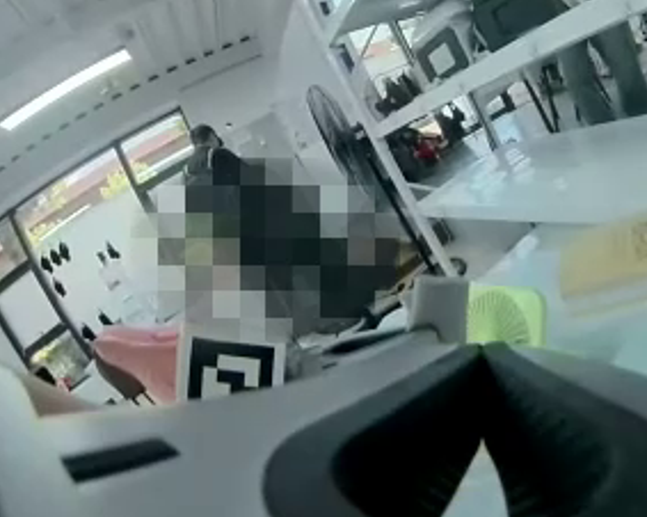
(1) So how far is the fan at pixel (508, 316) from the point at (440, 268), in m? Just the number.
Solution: 1.950
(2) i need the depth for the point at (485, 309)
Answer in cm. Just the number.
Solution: 35.3
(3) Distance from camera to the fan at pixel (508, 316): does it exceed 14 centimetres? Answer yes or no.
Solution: yes
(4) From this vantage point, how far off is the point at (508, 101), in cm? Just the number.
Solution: 343.0
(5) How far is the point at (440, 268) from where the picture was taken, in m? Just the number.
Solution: 2.188
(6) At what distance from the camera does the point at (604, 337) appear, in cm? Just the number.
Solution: 32.2
